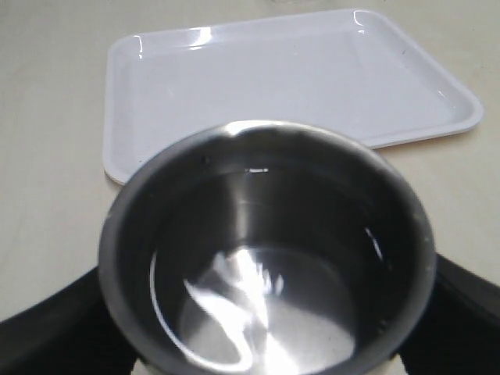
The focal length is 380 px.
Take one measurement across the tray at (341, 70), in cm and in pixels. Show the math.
Physical size ~ 26.5 cm
Edge pixels: (106, 112), (439, 65)
Size in the image = sqrt((439 - 106)**2 + (112 - 65)**2) = 336 px
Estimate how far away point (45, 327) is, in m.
0.070
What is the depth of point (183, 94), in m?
0.309
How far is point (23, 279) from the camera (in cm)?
19.6
